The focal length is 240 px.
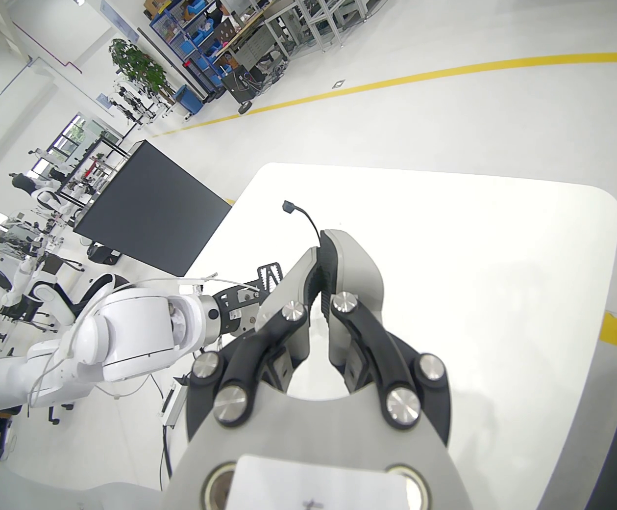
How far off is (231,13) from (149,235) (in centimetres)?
429.8

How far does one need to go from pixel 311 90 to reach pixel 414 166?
225.2cm

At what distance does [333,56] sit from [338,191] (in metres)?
3.627

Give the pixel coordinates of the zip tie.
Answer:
(289,205)

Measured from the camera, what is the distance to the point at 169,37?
13.753 ft

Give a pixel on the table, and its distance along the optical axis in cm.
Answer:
(435, 217), 46.1 cm

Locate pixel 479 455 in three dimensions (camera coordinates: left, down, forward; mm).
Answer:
(-219, 259, 280)

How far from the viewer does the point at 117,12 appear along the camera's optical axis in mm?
3633

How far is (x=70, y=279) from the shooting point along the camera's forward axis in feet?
13.507

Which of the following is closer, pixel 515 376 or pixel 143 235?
pixel 515 376

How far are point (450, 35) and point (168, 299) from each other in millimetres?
3020

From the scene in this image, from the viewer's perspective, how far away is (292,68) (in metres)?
3.780

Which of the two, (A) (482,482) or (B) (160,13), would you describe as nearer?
(A) (482,482)

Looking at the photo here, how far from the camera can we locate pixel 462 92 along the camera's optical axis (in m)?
1.517

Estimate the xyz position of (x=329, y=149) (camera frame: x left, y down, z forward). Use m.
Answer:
(-0.209, -0.974, 2.076)

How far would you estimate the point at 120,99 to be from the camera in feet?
17.985

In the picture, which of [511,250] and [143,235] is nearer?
[511,250]

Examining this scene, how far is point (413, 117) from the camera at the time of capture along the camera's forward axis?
1.666m

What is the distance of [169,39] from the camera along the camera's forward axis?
4231mm
